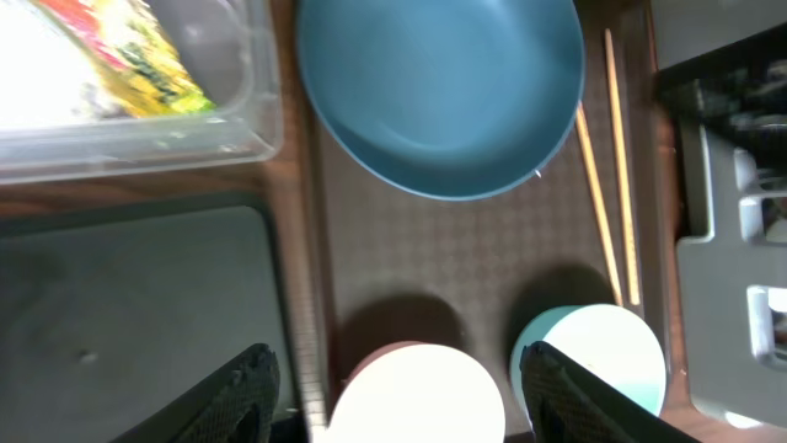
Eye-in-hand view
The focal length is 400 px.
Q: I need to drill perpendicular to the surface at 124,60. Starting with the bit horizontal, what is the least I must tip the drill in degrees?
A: 62
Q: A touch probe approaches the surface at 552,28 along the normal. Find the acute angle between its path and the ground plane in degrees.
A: 27
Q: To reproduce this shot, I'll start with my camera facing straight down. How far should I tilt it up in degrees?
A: 13
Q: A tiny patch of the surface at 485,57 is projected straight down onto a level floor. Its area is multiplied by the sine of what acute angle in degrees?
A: 83
